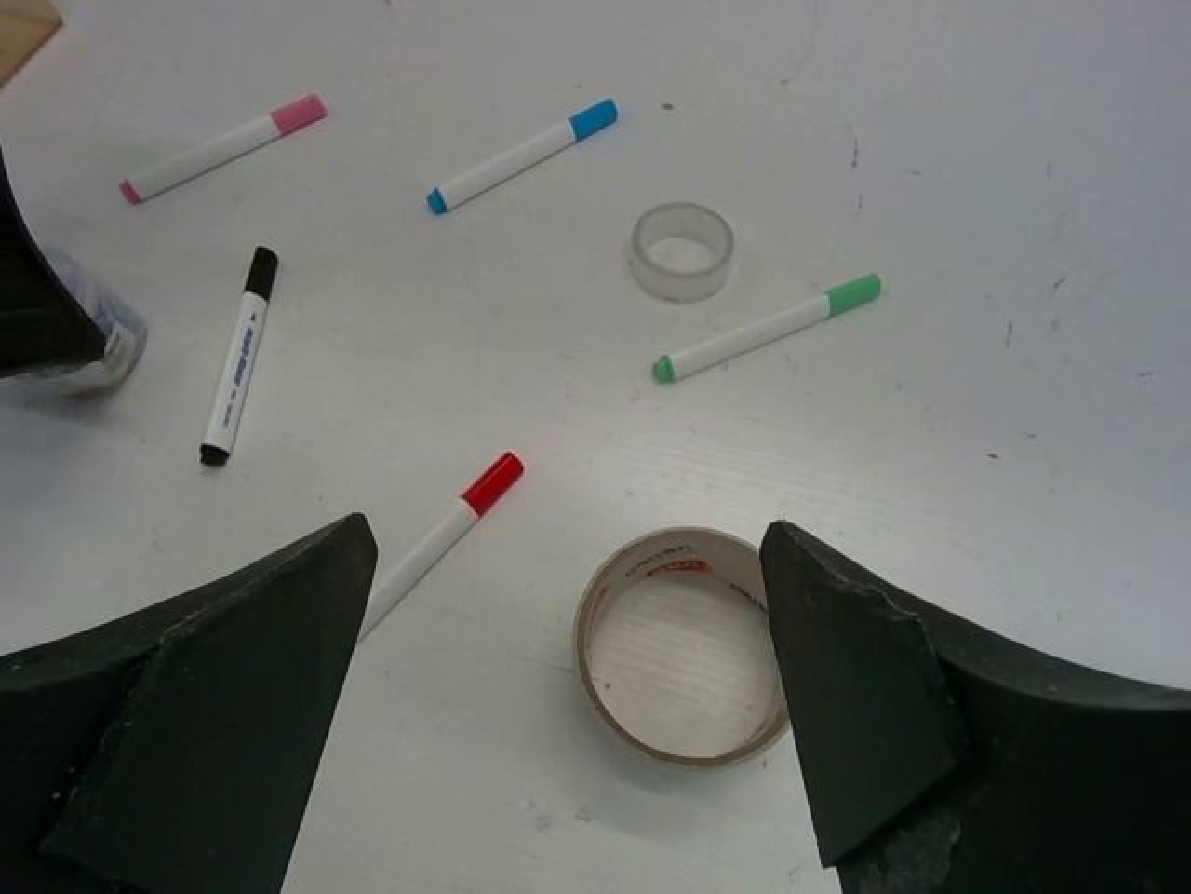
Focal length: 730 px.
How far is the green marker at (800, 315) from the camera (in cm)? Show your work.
Real span ~ 12.5 cm
Opposite edges: (653, 375), (881, 283)
Apparent span = sqrt((881 - 653)**2 + (375 - 283)**2) = 246 px
Depth = focal length * real span / apparent span = 730 * 12.5 / 246 = 37.1 cm
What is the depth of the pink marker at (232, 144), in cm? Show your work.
Real span ~ 12.4 cm
Opposite edges: (122, 194), (323, 104)
Apparent span = sqrt((323 - 122)**2 + (194 - 104)**2) = 220 px
Depth = focal length * real span / apparent span = 730 * 12.4 / 220 = 41.1 cm
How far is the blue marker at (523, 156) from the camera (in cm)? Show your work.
Real span ~ 12.4 cm
Opposite edges: (428, 207), (616, 108)
Apparent span = sqrt((616 - 428)**2 + (207 - 108)**2) = 212 px
Depth = focal length * real span / apparent span = 730 * 12.4 / 212 = 42.7 cm
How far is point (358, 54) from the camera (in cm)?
45.8
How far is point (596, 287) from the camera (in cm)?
37.6
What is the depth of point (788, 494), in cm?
32.5
